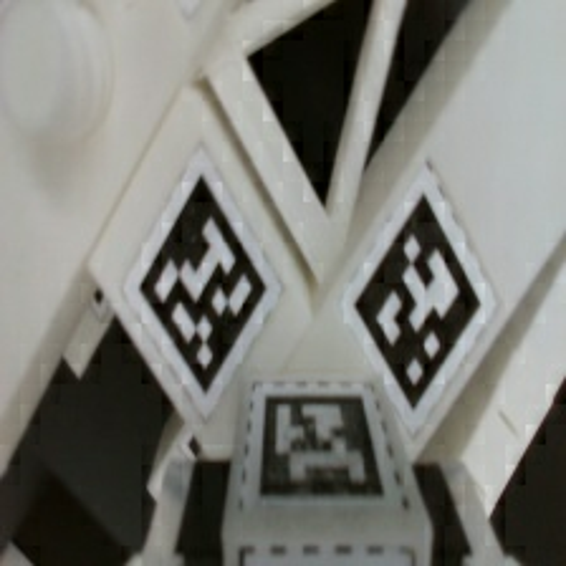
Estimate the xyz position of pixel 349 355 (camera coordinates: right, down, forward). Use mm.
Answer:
(14, 10, 88)

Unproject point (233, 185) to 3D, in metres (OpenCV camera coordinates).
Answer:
(-0.011, -0.011, 0.084)

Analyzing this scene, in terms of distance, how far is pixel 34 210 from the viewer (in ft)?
0.275

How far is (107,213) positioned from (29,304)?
0.069 feet

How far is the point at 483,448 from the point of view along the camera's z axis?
0.325 feet

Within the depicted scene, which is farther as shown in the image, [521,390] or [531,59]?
[521,390]

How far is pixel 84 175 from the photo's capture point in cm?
8.3

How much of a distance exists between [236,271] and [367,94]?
3.6 centimetres

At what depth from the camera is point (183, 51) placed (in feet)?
0.261

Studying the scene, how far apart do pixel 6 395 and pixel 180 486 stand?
0.049m

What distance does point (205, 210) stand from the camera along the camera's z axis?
0.277 ft

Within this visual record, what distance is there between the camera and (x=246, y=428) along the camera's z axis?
0.071 metres

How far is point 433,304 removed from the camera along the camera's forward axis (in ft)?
0.283

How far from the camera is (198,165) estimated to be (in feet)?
0.272

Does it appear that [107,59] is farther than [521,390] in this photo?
No

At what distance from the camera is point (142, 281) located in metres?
0.087

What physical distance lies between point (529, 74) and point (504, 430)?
0.049m

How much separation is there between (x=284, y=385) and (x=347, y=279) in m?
0.019

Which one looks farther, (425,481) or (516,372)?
(516,372)

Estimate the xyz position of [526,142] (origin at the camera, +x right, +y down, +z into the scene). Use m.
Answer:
(0.049, -0.015, 0.081)

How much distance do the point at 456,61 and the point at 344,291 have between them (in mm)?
36
